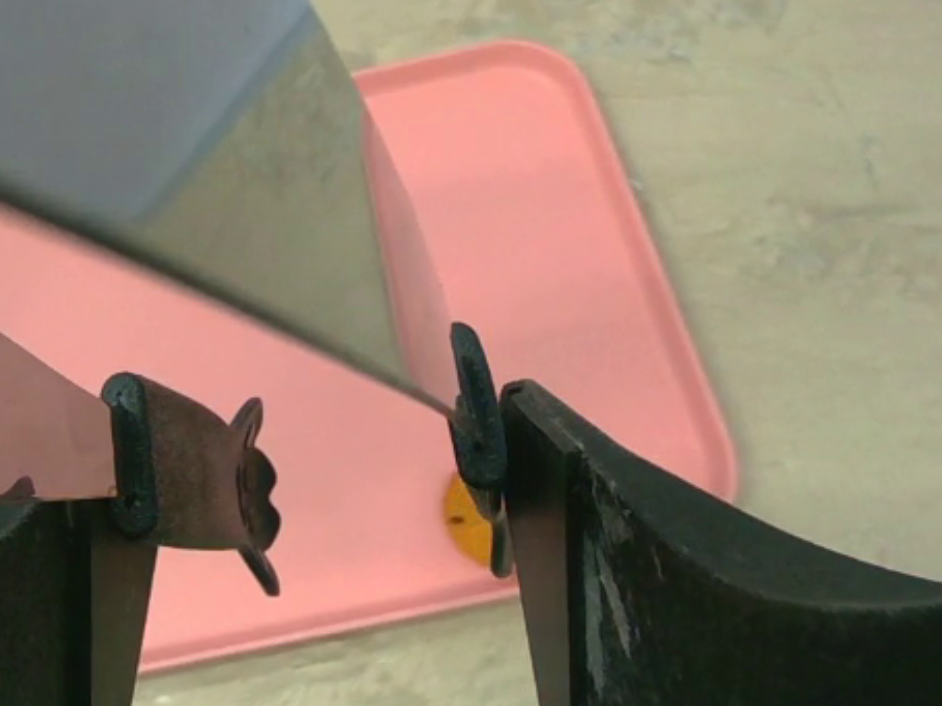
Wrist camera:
How far to go forward till I'm level with the pink tray near [526, 208] (mm)? Reply in plain English.
=> Depth-wise, along the approach, the pink tray near [526, 208] lies in front of the fingers by 167 mm.
which way to nudge the arm for the pink tray near [526, 208], left or right
Reply in plain English.
=> Relative to my fingers, the pink tray near [526, 208] is on my right.
